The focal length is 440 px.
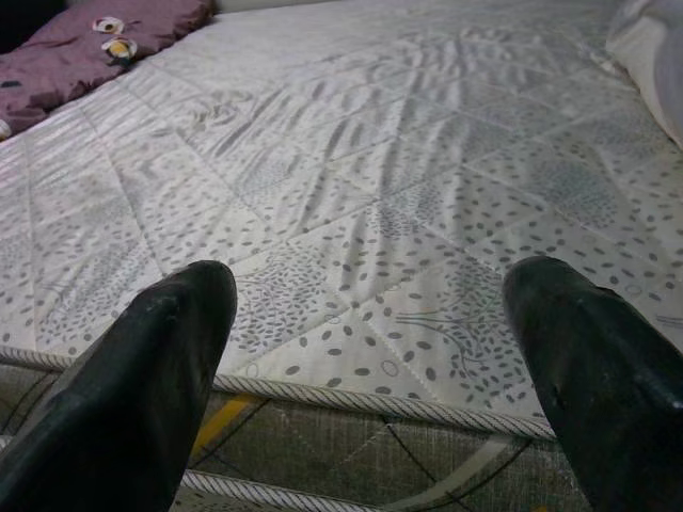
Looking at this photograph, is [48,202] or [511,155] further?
[48,202]

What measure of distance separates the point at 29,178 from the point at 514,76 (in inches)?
26.29

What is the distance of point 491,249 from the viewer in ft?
1.07

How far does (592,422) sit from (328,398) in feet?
0.62

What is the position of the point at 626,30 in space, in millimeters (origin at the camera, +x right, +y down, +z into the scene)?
(351, -281, 537)

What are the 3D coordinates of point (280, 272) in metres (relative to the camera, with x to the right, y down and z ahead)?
(-0.049, 0.012, 0.336)

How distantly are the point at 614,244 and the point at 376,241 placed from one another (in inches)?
6.94

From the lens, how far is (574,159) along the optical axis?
0.42 meters

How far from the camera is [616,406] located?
0.203ft

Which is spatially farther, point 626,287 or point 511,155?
point 511,155

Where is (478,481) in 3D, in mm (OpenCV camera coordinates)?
(71, 118, 227)

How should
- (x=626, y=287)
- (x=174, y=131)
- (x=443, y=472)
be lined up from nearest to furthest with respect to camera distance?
1. (x=443, y=472)
2. (x=626, y=287)
3. (x=174, y=131)

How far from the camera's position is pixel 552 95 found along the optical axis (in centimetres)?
54.9

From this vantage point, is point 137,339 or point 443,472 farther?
point 443,472

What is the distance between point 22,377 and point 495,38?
0.83 meters

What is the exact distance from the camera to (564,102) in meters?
0.53

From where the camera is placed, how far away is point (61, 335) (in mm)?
317

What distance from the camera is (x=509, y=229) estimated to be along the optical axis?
0.34 meters

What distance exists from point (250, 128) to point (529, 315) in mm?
552

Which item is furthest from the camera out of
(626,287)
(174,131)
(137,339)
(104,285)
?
(174,131)

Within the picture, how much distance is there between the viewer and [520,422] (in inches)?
8.71

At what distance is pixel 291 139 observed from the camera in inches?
21.15

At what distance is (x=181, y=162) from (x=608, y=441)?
0.54 m
